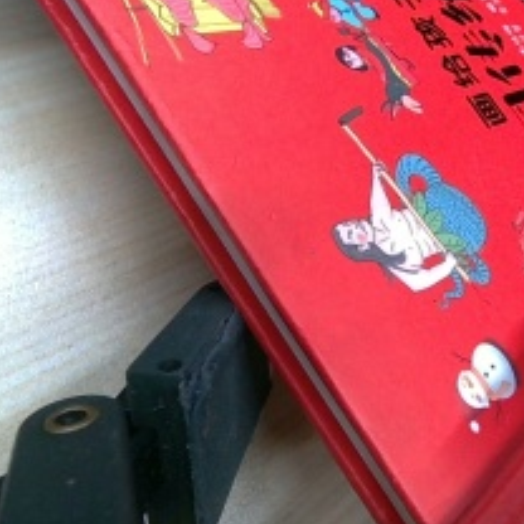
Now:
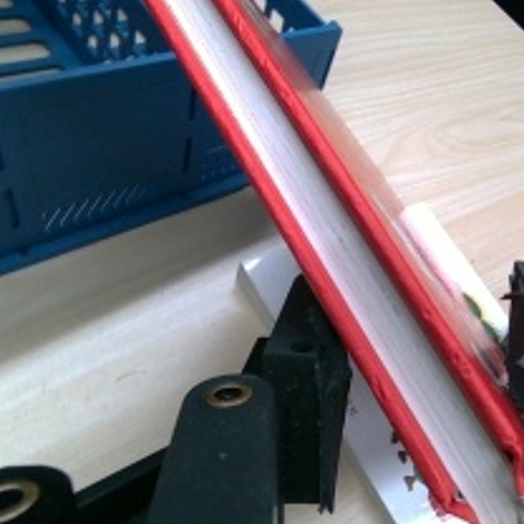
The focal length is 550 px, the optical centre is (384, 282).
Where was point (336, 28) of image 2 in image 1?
out of view
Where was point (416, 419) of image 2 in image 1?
moved
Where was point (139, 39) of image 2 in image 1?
out of view
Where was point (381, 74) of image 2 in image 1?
out of view
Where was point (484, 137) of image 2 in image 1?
out of view
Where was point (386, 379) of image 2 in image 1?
moved
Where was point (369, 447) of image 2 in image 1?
hidden
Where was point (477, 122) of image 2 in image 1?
out of view
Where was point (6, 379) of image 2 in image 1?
out of view
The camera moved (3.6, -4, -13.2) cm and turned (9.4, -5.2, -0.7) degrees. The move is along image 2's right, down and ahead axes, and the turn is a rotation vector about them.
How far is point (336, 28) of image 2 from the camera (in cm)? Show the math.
Same point in image 1: out of view, so can't triangulate
Depth by eye ≈ 27.8 cm
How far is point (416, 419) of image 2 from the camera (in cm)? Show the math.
Same point in image 1: it moved, so can't triangulate
Depth by eye ≈ 8.3 cm
